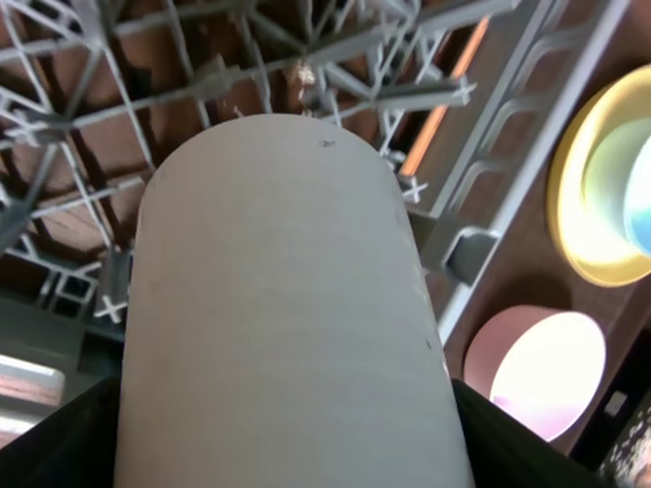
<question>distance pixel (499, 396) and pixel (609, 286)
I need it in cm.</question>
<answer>18.6</answer>
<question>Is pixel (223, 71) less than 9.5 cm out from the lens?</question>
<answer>nope</answer>
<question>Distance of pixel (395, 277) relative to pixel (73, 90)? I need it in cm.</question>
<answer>22.3</answer>
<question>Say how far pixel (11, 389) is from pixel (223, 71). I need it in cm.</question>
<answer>17.4</answer>
